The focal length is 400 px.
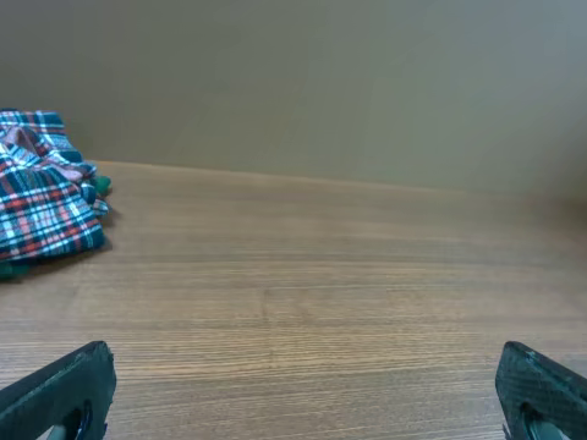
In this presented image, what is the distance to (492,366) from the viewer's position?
35.1 cm

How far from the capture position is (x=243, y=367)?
1.021 ft

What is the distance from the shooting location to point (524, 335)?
15.53 inches

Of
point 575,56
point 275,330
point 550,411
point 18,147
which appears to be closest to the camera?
point 550,411

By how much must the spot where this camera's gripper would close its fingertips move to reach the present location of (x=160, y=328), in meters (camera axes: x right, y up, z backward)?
(-0.113, -0.055, -0.237)

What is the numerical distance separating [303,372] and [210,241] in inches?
7.74

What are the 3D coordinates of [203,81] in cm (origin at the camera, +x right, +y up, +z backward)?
(-12.0, 18.6, -53.8)

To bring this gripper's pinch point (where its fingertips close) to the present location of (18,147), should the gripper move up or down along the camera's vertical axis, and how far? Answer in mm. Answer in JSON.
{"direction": "up", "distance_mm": 105}

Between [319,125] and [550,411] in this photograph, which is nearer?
[550,411]

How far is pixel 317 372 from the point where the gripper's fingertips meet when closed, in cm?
23.9

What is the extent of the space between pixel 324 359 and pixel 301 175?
0.364 metres

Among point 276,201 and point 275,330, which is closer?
point 275,330

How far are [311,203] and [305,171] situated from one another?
0.082 metres

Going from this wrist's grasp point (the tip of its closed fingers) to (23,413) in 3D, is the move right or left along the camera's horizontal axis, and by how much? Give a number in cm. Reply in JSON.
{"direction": "left", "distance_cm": 4.9}

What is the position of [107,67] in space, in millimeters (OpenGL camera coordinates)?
(-236, 193, -511)

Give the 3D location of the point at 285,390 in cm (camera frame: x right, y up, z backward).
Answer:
(-0.6, -12.8, -29.8)

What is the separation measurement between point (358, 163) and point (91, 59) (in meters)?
0.400

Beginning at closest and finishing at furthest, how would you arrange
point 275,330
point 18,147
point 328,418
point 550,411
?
point 550,411 → point 328,418 → point 275,330 → point 18,147

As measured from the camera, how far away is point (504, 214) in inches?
25.84

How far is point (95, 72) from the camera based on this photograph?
0.512 m

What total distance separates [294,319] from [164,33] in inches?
15.12

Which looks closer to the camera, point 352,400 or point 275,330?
point 352,400

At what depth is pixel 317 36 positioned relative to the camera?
20.68 inches

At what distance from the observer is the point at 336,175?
25.60 inches

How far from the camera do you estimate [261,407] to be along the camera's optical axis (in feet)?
0.927

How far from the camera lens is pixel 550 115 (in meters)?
0.646

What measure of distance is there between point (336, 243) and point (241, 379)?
23.0cm
